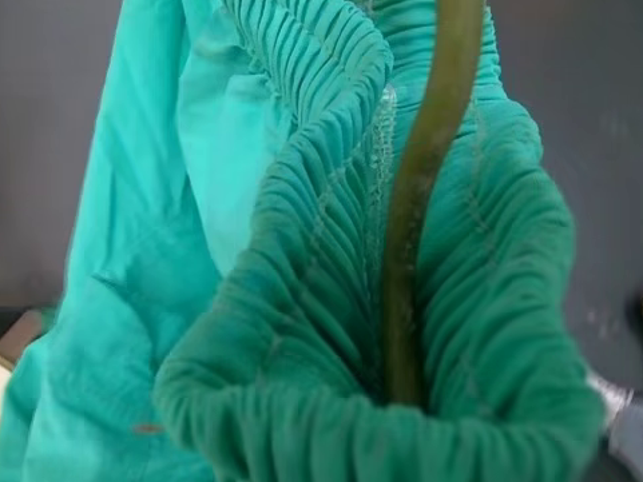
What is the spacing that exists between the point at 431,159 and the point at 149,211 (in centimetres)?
12.2

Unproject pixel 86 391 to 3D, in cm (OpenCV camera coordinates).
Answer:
(-7.8, 5.0, 16.8)

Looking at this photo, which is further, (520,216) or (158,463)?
(158,463)

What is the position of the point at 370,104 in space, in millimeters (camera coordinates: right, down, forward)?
(8, -23, 91)

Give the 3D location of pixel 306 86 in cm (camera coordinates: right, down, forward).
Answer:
(-0.3, -3.3, 11.2)

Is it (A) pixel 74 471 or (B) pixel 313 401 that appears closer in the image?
(B) pixel 313 401

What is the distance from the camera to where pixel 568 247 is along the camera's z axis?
7.9 cm

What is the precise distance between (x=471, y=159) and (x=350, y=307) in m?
0.033

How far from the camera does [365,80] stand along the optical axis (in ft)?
0.308

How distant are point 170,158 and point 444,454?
14.9cm

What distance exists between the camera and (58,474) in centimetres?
16.0

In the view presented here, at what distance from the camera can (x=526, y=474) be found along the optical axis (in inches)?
2.19

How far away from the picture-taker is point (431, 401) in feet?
0.244

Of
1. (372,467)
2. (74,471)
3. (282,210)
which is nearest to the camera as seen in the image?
(372,467)

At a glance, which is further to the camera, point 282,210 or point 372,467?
point 282,210

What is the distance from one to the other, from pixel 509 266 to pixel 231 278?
40 millimetres

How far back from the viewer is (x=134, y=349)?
6.92 inches

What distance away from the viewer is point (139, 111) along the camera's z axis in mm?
176

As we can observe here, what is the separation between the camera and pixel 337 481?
5.6 cm

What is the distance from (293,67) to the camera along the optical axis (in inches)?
4.54

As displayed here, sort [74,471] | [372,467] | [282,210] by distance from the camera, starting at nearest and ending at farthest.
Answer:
[372,467]
[282,210]
[74,471]

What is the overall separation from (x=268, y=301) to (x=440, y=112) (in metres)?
0.047
